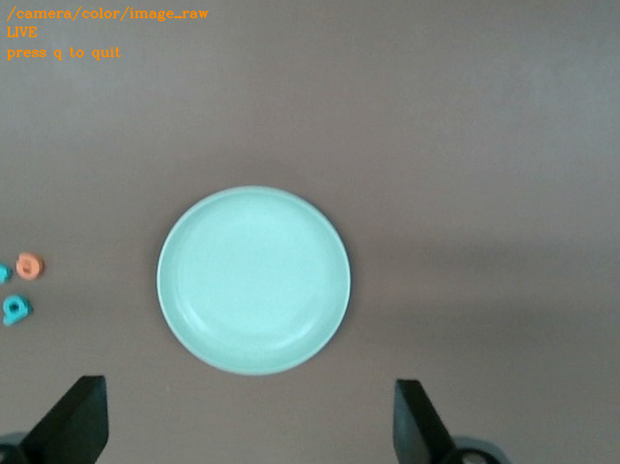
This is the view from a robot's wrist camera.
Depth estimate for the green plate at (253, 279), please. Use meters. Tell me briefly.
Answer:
The depth is 0.523 m.
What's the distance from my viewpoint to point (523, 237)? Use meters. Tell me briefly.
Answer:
The depth is 0.530 m.
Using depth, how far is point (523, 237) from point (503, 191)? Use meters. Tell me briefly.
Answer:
Looks like 0.056 m.
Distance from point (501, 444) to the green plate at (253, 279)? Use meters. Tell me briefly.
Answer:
Best guess: 0.342 m.
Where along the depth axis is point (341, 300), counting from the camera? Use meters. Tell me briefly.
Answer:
I'd say 0.516 m.
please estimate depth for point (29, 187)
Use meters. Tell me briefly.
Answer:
That's 0.503 m.
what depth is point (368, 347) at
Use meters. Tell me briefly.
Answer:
About 0.547 m.
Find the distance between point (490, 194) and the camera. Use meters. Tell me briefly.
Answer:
Looks like 0.520 m.
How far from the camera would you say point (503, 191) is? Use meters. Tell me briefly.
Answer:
Roughly 0.520 m from the viewpoint.
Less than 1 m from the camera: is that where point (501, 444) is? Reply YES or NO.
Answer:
YES
